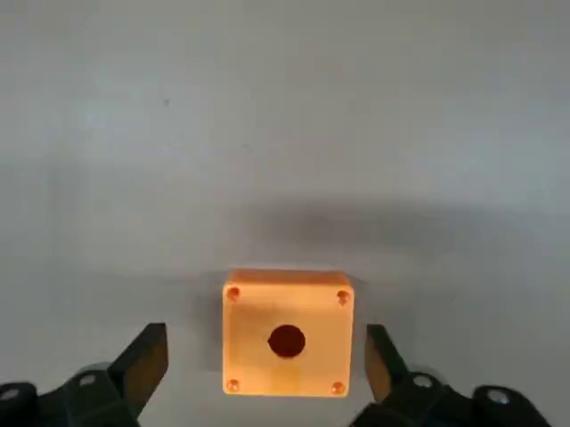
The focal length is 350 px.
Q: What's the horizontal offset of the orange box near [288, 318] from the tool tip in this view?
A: 0.8 cm to the right
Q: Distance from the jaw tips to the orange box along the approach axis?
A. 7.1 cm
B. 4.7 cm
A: B.
